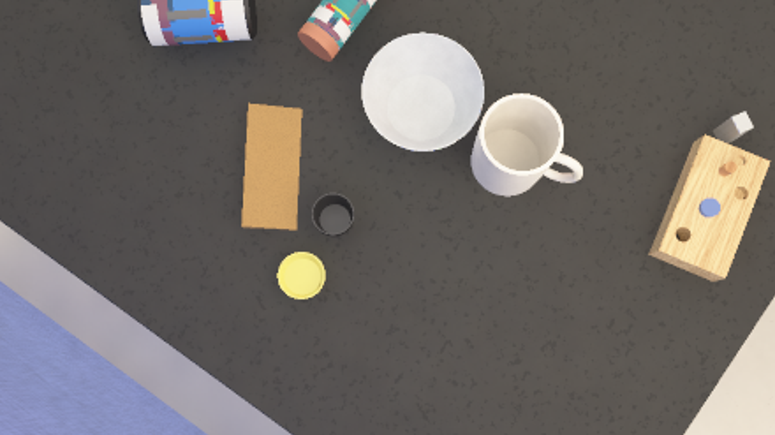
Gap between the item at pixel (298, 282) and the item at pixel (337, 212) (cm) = 3 centimetres
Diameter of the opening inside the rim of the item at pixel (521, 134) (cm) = 8 centimetres
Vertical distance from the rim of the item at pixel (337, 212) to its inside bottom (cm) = 3 centimetres
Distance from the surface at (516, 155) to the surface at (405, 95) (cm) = 15 centimetres
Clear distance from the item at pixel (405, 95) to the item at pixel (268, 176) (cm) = 9 centimetres
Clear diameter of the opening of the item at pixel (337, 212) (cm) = 4 centimetres
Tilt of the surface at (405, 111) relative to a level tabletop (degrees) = 0 deg
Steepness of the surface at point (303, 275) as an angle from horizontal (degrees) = 0 deg
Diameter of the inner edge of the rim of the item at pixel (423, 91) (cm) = 13 centimetres
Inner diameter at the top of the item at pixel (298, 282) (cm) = 5 centimetres
